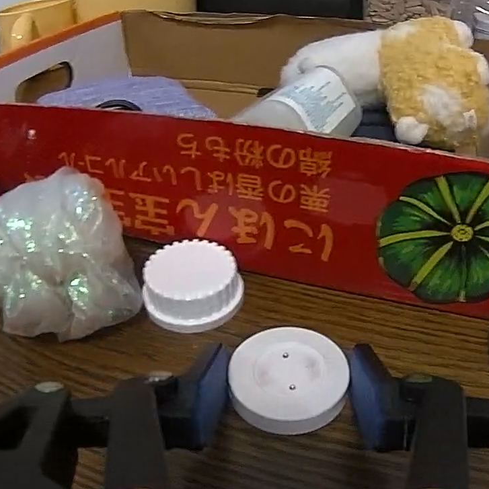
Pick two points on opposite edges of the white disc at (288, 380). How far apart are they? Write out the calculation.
Physical size ≈ 3.2 cm
Edges: (288, 327), (288, 434)
Size in the image = 434 - 327 = 107 px
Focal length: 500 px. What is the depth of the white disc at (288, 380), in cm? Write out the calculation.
Distance from the camera = focal length * physical size / size in the image = 500 * 3.2 / 107 = 15.0 cm
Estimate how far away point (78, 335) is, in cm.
16.9
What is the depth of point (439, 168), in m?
0.159
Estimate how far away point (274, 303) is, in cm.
19.8
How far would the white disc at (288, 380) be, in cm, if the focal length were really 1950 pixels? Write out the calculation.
Distance from the camera = focal length * physical size / size in the image = 1950 * 3.2 / 107 = 58.3 cm
